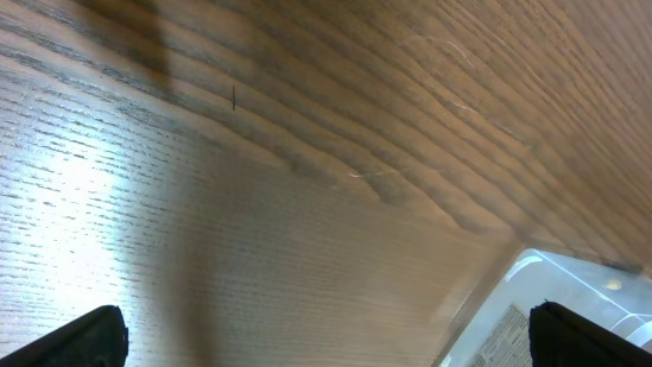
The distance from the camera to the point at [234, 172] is 7 inches.
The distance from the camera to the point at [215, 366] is 9 inches.
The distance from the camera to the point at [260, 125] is 7 inches.
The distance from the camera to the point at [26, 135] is 6 inches.
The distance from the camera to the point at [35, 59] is 5 inches.
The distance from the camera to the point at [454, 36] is 8 inches.
